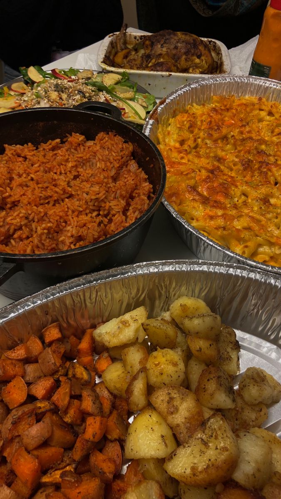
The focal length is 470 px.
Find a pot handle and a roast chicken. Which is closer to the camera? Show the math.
Pot handle: pixel (100, 108), depth ≈ 74.0 cm
Roast chicken: pixel (165, 53), depth ≈ 101.1 cm
Comparison: 74.0 < 101.1
Answer: pot handle
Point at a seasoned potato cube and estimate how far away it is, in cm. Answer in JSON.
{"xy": [205, 454], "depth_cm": 40.8}
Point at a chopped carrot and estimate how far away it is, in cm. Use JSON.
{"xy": [26, 467], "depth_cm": 42.2}
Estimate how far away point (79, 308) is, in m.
0.537
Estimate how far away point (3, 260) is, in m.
0.473
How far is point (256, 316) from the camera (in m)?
0.581
